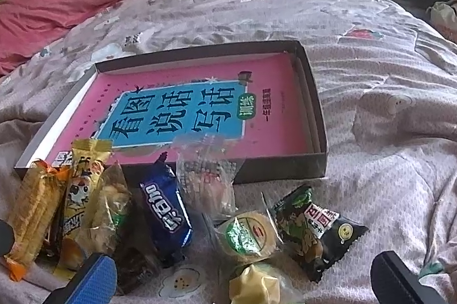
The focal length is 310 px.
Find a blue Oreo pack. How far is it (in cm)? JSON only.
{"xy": [166, 216], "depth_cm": 18.7}
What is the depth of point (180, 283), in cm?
20.0
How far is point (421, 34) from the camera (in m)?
0.487
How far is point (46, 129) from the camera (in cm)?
30.5
